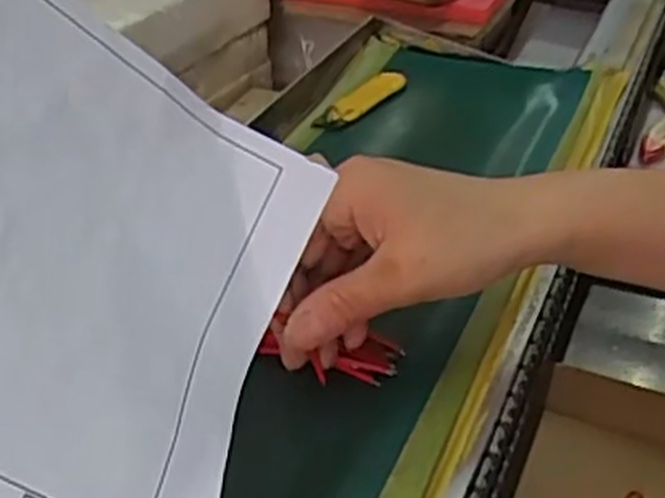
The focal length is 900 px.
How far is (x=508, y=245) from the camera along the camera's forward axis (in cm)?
35.0

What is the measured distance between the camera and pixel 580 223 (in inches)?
14.06

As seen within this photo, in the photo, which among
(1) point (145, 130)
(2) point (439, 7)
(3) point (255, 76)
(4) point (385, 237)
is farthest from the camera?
(3) point (255, 76)

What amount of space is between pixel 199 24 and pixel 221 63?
0.147 ft

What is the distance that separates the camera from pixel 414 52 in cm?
69.0

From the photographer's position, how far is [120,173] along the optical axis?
0.705 ft

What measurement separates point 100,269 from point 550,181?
0.223 metres

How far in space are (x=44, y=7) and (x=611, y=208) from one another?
23.9 cm

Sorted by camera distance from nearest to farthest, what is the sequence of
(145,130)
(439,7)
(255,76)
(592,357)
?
1. (145,130)
2. (592,357)
3. (439,7)
4. (255,76)

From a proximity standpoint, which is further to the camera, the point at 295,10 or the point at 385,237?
the point at 295,10

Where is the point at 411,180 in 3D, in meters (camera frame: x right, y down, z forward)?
(0.031, -0.027, 0.353)

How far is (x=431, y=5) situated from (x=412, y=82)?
106 millimetres

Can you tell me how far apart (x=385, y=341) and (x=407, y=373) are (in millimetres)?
18

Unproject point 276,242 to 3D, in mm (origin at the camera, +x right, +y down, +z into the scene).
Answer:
(-14, -2, 228)

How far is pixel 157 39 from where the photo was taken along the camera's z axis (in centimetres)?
68.3

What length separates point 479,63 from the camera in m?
0.679

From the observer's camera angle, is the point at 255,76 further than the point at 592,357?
Yes

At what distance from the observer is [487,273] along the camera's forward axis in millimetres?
354

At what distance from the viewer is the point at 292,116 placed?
0.598m

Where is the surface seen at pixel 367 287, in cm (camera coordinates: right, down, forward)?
(1.4, 1.5, 34.7)

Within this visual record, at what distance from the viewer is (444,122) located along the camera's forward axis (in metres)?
0.630

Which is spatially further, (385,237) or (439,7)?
(439,7)

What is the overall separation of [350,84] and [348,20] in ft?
0.586
